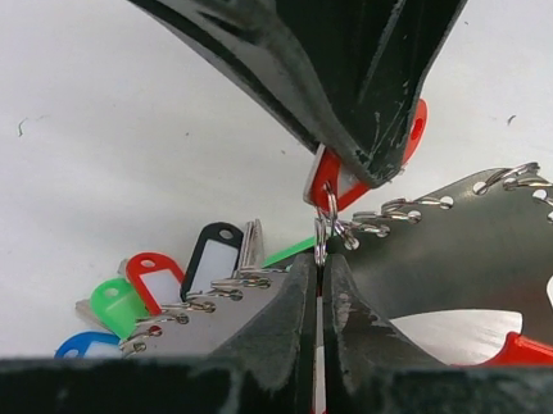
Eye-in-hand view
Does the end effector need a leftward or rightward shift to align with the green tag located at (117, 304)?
Left.
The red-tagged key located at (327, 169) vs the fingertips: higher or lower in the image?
Higher.
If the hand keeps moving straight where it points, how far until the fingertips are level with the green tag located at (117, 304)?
2.0 centimeters.
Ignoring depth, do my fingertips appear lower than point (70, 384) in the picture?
No.
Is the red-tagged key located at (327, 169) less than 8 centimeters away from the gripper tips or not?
Yes.
